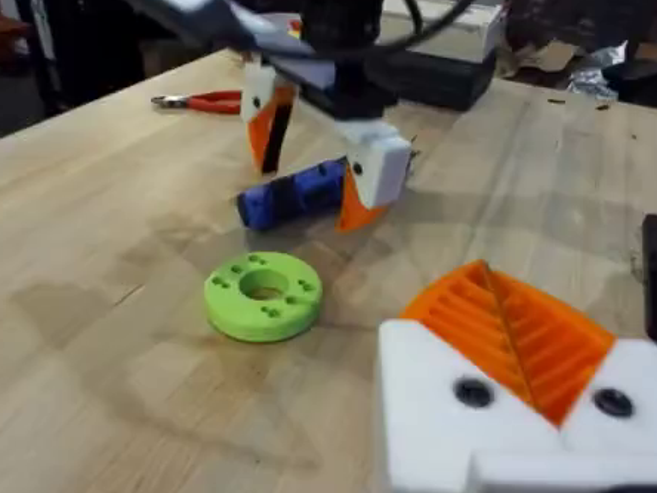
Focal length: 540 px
Along the viewing direction, how far away is the spot at pixel <34, 447>?
(A) 12.4 inches
(B) 6.5 inches
=> A
Give me the depth of the blue screwdriver at <292, 194>.
(A) 19.9 inches
(B) 12.5 inches
=> A
Compute the depth of the spot at pixel <336, 73> in camera coordinates.
(A) 11.5 inches
(B) 31.8 inches
(C) 22.6 inches
(D) 16.1 inches
=> D
Estimate how far from the lens the spot at pixel <167, 194> is.
(A) 5.2 inches
(B) 13.5 inches
(C) 8.4 inches
(D) 21.9 inches
=> D
What's the camera's distance to the spot at pixel <258, 376>?
(A) 8.2 inches
(B) 14.3 inches
=> B
